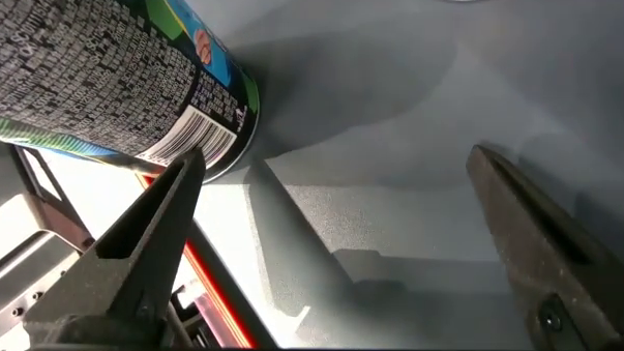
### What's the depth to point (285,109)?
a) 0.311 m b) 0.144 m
b)

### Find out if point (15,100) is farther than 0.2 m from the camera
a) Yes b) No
b)

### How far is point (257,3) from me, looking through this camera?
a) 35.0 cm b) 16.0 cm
b)

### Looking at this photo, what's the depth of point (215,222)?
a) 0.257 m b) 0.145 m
b)

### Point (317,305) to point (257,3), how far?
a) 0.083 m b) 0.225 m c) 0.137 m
c)

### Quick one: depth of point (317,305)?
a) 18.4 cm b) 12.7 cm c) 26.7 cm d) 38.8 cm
b)

